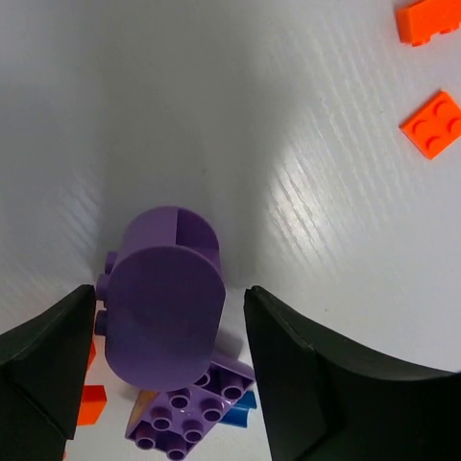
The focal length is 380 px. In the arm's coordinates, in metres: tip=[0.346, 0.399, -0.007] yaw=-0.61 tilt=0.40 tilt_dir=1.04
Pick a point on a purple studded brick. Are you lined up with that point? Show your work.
Purple studded brick: pixel (161, 287)
Going straight down, the gripper lands at: (168, 290)
Offset right in the image ≈ -0.001 m
Offset up in the image ≈ 0.017 m
Image right, in the arm's axes = (cos(yaw), sin(yaw)) = (cos(-0.61), sin(-0.61)) = (0.820, -0.573)
Image up, in the arm's axes = (-sin(yaw), cos(yaw)) = (0.573, 0.820)
Move = offset right × image right + offset up × image up = -0.001 × (0.820, -0.573) + 0.017 × (0.573, 0.820) = (0.009, 0.015) m
Goal = tip + move = (0.346, 0.399) + (0.009, 0.015) = (0.355, 0.414) m
Length of the move = √(0.009² + 0.015²) = 0.017 m
Lined up (within 0.02 m)? 0.017 < 0.02, so yes
